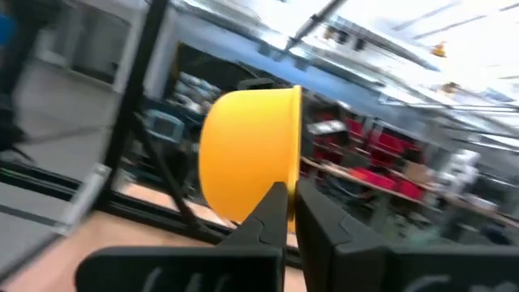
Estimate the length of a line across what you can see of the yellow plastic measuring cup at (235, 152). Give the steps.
True size ≈ 4.5 cm
Opposite edges: (200, 151), (299, 154)
Apparent size = √((299 − 200)² + (154 − 151)²) = 99 px
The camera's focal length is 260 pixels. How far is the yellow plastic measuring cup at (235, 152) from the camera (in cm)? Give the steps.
Depth = focal length × true size / apparent size = 260 × 4.5 / 99 = 11.8 cm
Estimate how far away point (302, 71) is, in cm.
498.1
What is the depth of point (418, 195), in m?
3.308
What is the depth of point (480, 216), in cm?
319.5
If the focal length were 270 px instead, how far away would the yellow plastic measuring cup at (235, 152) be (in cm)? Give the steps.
Depth = focal length × true size / apparent size = 270 × 4.5 / 99 = 12.3 cm
